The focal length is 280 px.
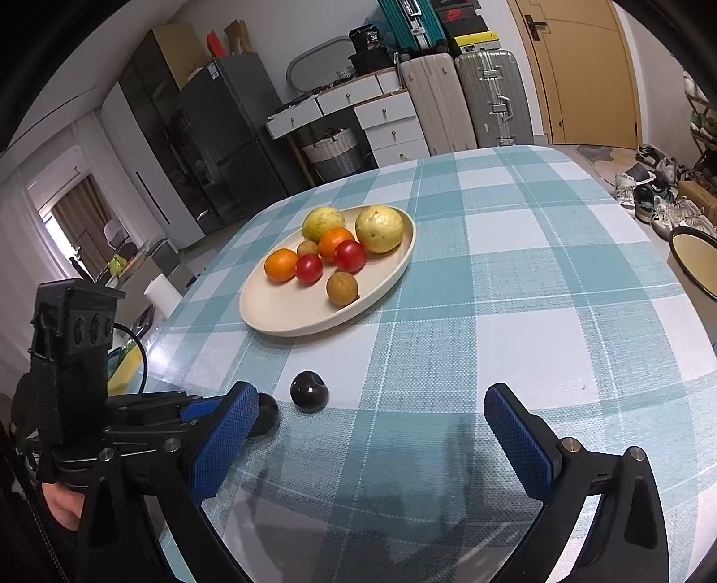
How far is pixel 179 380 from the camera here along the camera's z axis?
26.4 cm

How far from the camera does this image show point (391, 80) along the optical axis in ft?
3.828

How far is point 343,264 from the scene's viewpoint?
254mm

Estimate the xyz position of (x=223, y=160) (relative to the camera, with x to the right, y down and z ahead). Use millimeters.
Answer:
(-1171, -1192, 1714)

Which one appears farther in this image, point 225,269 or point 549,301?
point 225,269

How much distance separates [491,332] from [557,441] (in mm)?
113

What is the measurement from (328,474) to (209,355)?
21.1 centimetres

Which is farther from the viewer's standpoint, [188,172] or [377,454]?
[188,172]

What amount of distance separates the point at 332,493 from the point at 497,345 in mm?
137

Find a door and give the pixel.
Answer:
(578, 67)

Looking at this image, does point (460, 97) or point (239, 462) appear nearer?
point (239, 462)

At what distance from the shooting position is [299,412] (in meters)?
0.182

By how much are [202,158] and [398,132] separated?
174.6 cm

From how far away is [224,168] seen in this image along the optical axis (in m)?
1.770

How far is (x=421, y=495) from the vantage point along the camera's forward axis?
4.66 inches

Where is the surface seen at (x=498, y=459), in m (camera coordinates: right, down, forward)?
(0.066, 0.077, 0.116)

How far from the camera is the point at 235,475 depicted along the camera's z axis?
0.519ft

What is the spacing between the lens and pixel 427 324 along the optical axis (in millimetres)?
198
